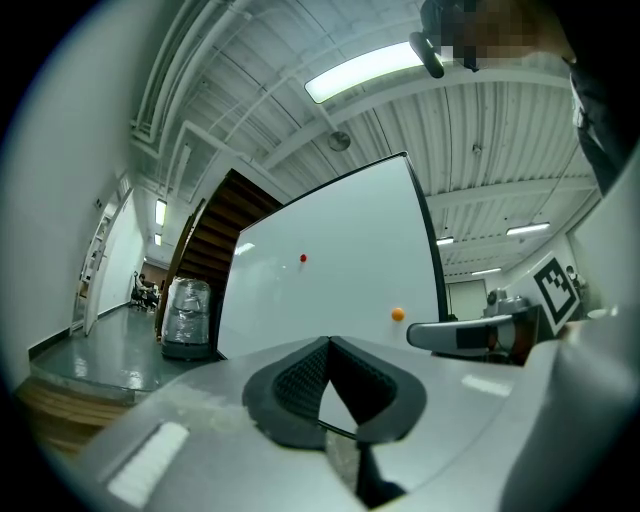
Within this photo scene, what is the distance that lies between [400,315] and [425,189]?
227.1 cm

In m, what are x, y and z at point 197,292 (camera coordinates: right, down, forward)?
(-1.704, 0.460, 1.677)

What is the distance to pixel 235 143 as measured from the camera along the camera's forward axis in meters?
1.344

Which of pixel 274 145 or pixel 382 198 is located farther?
pixel 274 145

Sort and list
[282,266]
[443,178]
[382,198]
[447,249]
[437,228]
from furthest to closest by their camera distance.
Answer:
[447,249] → [437,228] → [443,178] → [282,266] → [382,198]

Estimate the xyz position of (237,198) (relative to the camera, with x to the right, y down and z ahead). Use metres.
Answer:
(-1.214, -0.853, 1.890)

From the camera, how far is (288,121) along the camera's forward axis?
3.855 feet

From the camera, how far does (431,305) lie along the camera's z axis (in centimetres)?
30.1

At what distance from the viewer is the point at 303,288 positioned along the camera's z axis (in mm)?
521

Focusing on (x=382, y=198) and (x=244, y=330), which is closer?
(x=382, y=198)

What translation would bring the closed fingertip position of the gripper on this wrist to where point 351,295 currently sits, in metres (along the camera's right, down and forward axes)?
(0.072, 0.052, 0.311)

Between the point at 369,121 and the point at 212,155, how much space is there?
1.827 metres

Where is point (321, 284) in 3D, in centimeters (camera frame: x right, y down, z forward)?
(-0.6, 8.5, 48.7)

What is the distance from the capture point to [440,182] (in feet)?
5.395

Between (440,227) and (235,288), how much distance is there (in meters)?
3.447

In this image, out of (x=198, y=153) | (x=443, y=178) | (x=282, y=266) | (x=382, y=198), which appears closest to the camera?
(x=382, y=198)

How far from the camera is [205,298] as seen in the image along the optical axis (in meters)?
1.732

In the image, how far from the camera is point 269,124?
3.918ft

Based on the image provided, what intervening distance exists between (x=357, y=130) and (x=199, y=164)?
1998mm

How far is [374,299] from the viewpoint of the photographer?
0.382 metres

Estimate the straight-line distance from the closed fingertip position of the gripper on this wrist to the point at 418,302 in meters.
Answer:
0.308

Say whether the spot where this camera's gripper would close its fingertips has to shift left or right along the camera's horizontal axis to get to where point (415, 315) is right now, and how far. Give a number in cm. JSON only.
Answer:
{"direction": "right", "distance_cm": 21.0}

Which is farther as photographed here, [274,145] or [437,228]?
[437,228]

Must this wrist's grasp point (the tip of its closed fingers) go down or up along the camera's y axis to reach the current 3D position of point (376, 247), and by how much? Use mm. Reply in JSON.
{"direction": "up", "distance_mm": 86}

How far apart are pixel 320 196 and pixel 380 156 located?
1408mm

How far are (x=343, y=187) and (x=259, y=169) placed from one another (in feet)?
4.678

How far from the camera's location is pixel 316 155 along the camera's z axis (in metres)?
1.548
